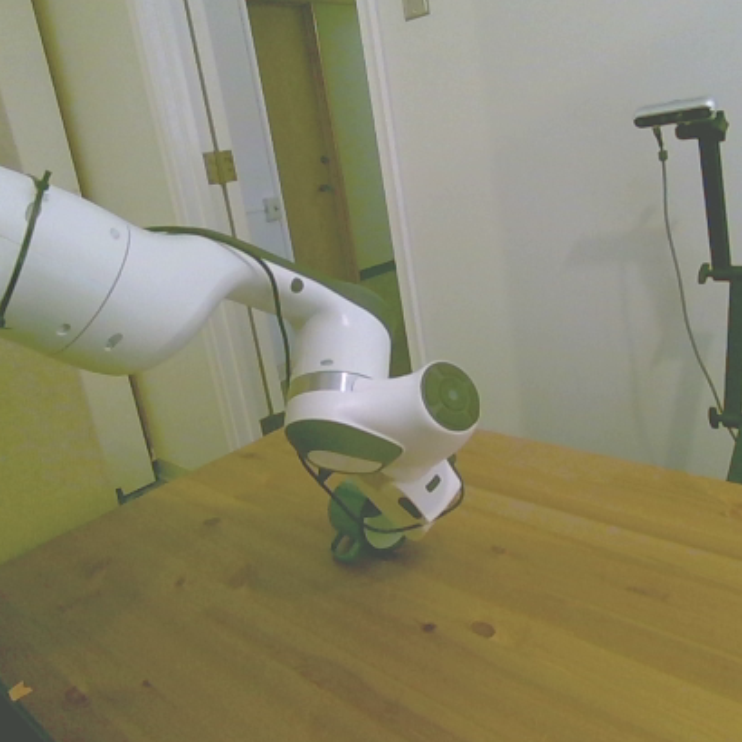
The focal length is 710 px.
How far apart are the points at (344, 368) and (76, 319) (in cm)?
24.7
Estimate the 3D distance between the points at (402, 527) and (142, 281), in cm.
45.9
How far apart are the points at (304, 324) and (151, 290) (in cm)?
21.2
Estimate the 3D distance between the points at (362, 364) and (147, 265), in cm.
23.0
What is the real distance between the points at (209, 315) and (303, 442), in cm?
15.7
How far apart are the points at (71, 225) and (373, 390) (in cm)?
28.6
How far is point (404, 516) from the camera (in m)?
0.81
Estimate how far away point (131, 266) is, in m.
0.48
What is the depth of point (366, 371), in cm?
66.5
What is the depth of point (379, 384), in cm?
64.9
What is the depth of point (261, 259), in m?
0.62
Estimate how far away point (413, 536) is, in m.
0.82
